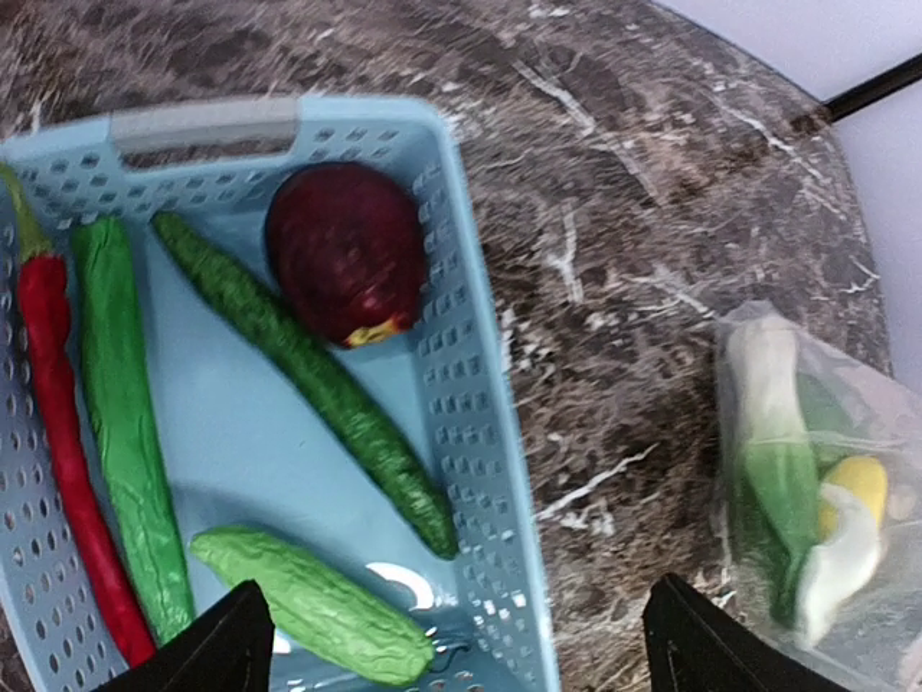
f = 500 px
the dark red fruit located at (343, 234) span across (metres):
0.06
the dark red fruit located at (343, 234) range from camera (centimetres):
19
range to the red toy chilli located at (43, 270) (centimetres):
15
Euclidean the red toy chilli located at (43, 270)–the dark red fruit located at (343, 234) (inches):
5
